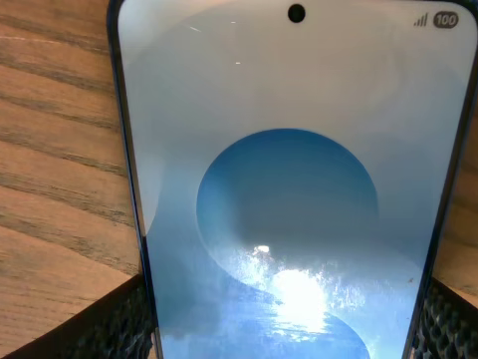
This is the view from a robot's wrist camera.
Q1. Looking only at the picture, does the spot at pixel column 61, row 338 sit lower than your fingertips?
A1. yes

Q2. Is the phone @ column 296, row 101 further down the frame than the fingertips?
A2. no

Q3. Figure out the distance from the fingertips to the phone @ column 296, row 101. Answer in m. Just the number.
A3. 0.06

